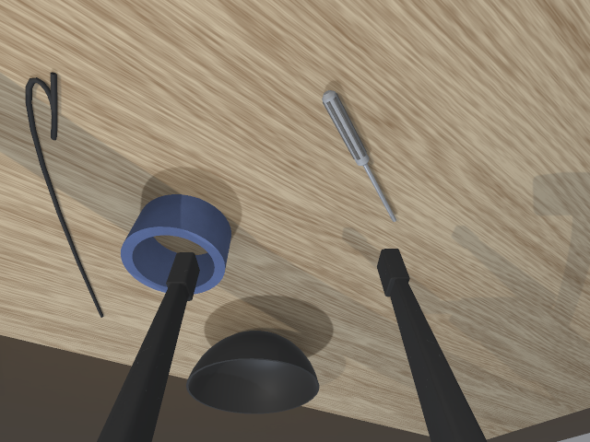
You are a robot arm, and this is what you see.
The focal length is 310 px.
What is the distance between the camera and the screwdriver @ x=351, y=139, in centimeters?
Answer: 26.0 centimeters
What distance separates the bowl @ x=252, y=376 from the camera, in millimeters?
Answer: 521 millimeters
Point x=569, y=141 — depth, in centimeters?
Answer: 27.9 centimeters
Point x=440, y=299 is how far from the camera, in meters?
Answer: 0.429 meters
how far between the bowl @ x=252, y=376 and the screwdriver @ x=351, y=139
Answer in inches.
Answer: 17.1 inches
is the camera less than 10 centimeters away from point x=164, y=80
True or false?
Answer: False
